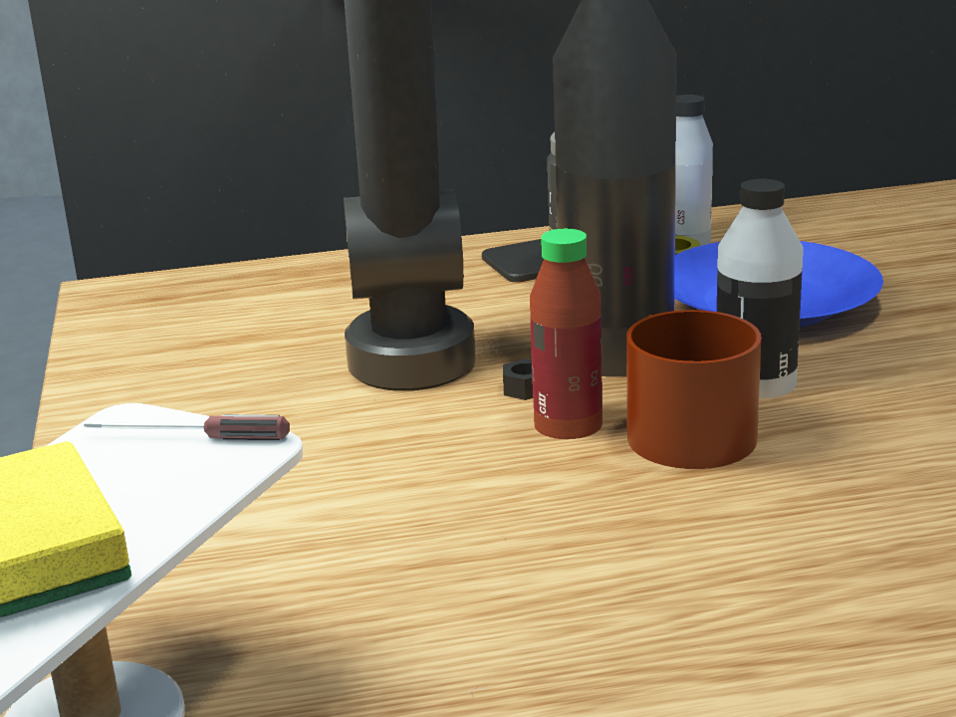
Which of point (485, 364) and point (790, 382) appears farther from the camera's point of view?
point (485, 364)

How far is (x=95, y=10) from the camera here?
1.454 metres

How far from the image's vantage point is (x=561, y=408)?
0.970 metres

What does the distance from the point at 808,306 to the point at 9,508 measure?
28.33 inches

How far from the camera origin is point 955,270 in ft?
4.038

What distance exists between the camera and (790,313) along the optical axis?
39.39 inches

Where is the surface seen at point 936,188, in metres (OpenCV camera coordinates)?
(0.465, -0.172, 1.436)

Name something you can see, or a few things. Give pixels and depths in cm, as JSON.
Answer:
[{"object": "nut", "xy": [518, 379], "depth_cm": 103.4}]

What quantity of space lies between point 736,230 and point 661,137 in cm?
8.4

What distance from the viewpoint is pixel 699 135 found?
4.165ft

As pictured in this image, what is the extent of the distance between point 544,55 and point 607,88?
612 millimetres

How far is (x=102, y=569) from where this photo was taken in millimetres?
621

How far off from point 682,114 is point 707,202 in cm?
8.7

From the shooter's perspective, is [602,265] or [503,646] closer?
[503,646]

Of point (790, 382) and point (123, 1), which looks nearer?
point (790, 382)

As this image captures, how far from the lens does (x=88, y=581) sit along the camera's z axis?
62.1 cm

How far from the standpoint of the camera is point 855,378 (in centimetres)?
104.4

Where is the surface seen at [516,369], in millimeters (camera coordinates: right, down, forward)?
(29, 9, 1056)
